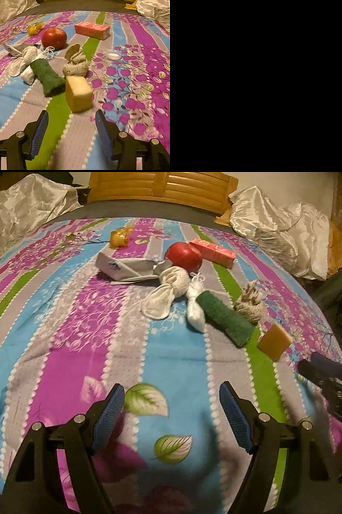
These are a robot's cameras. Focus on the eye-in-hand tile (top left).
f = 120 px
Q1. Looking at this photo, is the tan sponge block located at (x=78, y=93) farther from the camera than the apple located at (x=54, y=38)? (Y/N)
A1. N.

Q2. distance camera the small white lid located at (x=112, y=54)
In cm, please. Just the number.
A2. 30.0

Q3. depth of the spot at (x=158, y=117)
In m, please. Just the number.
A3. 0.166

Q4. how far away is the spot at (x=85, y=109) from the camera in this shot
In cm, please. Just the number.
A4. 18.5

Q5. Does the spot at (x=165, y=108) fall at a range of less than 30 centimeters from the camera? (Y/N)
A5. Y.

